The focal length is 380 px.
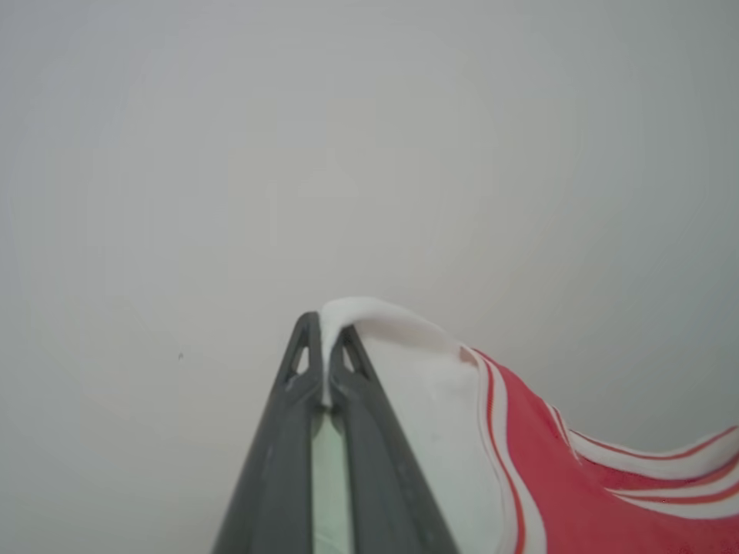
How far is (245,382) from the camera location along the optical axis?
1.341ft

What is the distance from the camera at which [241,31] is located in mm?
364

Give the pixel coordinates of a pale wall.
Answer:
(142,155)

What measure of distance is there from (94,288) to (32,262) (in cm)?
6.0

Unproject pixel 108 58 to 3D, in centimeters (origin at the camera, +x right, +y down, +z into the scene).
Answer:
(-25.2, -21.3, 32.5)

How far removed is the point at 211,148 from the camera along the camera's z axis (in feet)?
1.211

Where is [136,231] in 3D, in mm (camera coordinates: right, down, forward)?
(-234, -45, 353)

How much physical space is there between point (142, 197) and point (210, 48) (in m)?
0.167

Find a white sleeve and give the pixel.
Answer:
(419,401)

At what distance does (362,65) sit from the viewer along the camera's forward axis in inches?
15.99

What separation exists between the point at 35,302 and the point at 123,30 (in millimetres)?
282

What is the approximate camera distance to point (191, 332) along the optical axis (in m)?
0.384

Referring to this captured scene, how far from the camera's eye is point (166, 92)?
0.346 meters

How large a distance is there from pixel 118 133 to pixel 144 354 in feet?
0.741

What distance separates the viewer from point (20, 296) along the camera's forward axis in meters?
0.321

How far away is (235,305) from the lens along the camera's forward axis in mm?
398
